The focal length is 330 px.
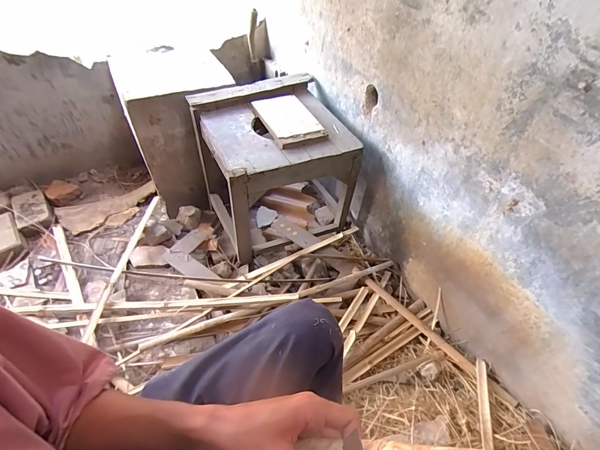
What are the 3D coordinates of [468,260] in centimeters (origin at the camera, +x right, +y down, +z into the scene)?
(44.9, 9.4, 86.1)

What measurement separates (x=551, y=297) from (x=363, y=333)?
51.4 cm

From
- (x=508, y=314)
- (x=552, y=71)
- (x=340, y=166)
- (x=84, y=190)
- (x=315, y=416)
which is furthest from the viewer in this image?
(x=84, y=190)

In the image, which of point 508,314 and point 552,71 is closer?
point 552,71

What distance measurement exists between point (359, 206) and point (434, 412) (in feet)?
2.381

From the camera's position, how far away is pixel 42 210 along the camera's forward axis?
4.309 ft

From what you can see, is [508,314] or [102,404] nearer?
[102,404]

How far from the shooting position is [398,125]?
0.946 metres

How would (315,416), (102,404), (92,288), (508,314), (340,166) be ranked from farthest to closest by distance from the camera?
(92,288)
(340,166)
(508,314)
(102,404)
(315,416)

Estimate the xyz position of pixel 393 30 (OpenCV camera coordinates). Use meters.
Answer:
(0.240, -0.493, 0.852)

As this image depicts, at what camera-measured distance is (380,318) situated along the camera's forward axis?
41.71 inches

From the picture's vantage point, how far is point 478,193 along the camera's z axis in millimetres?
774

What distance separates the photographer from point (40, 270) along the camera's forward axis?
116.6 centimetres

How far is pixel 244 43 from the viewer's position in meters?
1.474

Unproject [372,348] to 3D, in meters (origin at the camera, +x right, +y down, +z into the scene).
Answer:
(0.223, 0.375, 0.988)

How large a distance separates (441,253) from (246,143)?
0.663 m

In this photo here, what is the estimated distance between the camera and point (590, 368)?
0.661 metres

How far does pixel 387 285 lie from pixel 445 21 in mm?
774

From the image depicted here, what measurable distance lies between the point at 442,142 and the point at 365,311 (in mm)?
561

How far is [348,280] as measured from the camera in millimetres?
1125

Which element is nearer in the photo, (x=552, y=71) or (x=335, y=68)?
(x=552, y=71)

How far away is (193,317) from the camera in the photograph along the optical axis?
1.010m

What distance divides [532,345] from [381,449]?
0.708 meters
